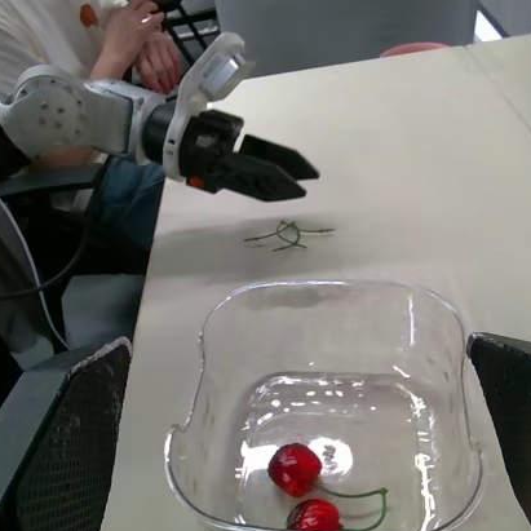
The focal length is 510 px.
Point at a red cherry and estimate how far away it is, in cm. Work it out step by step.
Pixel: (295, 468)
Endpoints: (277, 451), (313, 486)
Size in pixels = √((313 − 277)² + (486 − 451)²) = 50 px
Physical size ≈ 2.8 cm
Depth = focal length × physical size / size in pixels = 510 × 2.8 / 50 = 28.6 cm
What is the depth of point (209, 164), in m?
0.410
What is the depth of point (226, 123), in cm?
40.9
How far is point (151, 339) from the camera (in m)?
0.412
